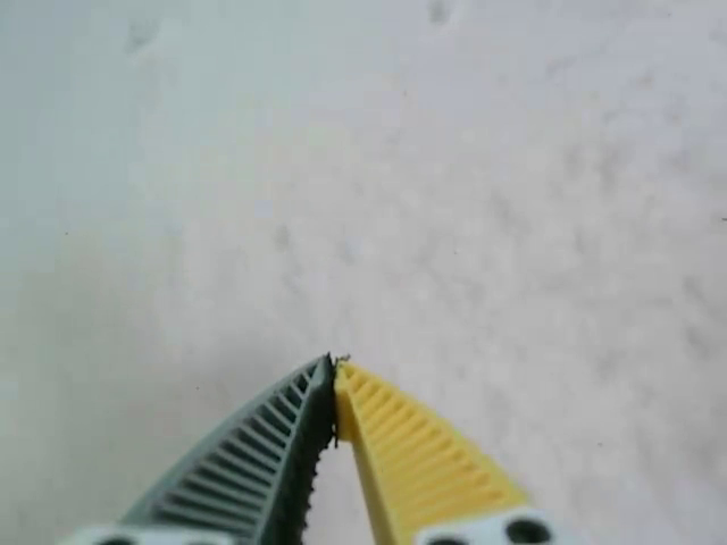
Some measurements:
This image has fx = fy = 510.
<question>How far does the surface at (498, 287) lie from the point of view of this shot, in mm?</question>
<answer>~172 mm.</answer>
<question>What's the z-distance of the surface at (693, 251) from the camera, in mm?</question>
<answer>~168 mm.</answer>
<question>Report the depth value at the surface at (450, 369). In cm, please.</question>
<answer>~16.4 cm.</answer>
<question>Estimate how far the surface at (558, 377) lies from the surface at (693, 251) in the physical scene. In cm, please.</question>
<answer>~6.2 cm.</answer>
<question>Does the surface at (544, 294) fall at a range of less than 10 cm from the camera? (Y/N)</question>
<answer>N.</answer>
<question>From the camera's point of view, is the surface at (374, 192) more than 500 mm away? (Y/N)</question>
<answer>N.</answer>
